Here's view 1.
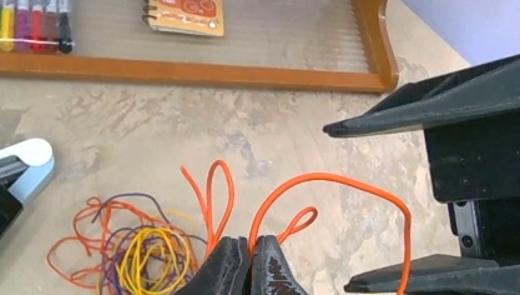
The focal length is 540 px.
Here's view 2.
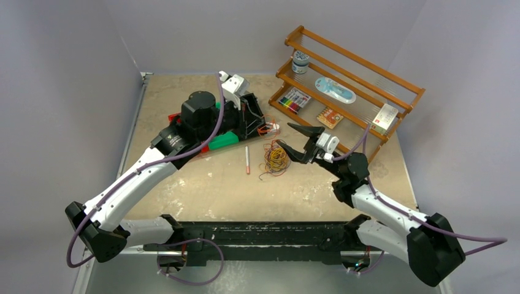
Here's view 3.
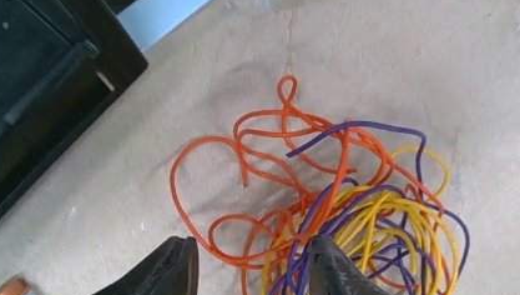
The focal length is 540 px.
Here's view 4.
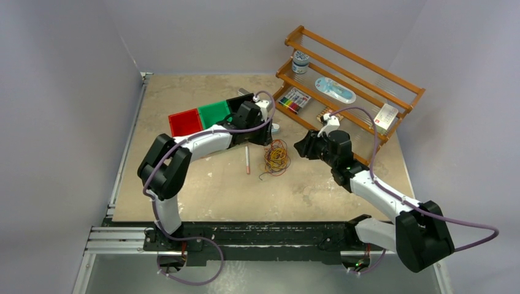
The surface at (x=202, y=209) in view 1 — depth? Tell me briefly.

The depth is 509 mm.

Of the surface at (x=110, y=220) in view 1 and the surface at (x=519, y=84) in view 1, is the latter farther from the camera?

no

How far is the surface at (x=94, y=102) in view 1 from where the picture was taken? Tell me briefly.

Depth: 526 mm.

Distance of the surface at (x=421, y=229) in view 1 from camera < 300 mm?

no

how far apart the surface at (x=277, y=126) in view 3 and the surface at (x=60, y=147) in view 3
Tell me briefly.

I get 92 mm.

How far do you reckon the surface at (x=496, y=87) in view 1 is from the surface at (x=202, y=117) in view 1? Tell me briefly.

Straight line: 384 mm.

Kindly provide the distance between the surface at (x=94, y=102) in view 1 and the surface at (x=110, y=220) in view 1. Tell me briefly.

I'd say 121 mm.

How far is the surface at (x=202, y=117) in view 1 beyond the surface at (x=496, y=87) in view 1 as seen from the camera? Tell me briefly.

My estimate is 354 mm.

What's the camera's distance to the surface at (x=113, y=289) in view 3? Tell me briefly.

Approximately 101 mm.

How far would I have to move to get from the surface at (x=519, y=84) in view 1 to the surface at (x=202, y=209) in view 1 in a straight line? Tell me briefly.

That's roughly 355 mm.

